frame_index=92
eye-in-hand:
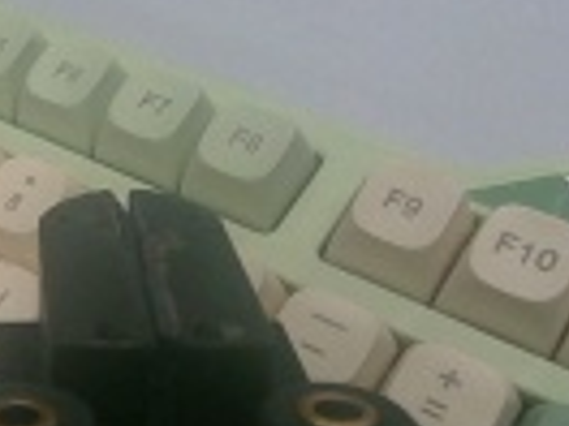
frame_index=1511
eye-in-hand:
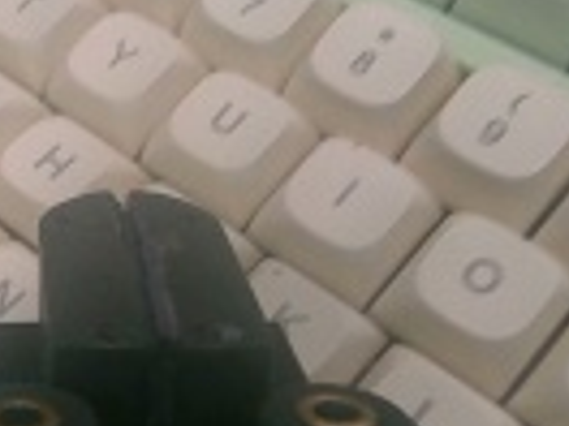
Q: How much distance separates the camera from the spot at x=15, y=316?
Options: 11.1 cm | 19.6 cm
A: 11.1 cm
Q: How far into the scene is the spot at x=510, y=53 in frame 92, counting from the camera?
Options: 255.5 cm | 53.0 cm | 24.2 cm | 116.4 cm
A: 24.2 cm
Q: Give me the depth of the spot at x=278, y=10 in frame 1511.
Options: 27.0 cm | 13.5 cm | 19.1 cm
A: 13.5 cm
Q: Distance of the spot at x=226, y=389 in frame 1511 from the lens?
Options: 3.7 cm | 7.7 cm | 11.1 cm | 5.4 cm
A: 7.7 cm
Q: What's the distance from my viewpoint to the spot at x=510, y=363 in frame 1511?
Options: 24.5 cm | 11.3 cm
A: 11.3 cm
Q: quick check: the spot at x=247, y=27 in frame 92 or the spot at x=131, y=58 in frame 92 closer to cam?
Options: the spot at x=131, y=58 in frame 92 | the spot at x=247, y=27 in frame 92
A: the spot at x=131, y=58 in frame 92
